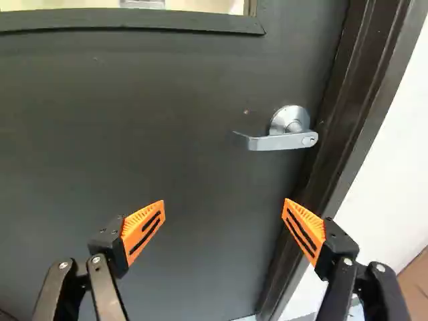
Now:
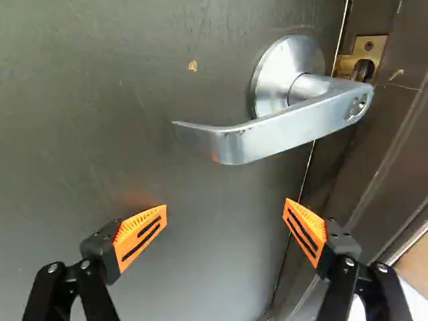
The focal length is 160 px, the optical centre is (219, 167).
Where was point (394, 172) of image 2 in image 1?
[322, 165]
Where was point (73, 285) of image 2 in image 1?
on the gripper
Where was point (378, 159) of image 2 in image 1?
[316, 158]
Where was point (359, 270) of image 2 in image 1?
on the gripper
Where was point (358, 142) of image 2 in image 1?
[310, 150]
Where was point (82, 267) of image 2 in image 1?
on the gripper
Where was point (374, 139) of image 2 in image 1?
[315, 149]
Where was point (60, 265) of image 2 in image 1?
on the gripper
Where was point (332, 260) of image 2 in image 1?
on the gripper
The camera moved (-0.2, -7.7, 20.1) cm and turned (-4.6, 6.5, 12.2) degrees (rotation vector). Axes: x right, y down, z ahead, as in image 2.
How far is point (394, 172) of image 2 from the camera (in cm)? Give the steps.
Match in image 1: (322, 165)
Lens distortion: small
Without the rotation = (322, 165) rotated by (4.6, -6.5, -12.2) degrees = (295, 134)
Shift in x = 295 - 394 = -99 px
Pixels from centre = 295 - 219 = 76 px
Depth = (focal length * move right - pixels from centre * move ahead) / shift = (160 * (-0.2) - 76 * 20.1) / (-99) = (-32 - 1527.6) / (-99) = -1559.6 / (-99) = 15.8 cm
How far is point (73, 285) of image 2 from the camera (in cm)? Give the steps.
Match in image 1: it moves with the camera, so can't triangulate
Depth ≈ 9.2 cm
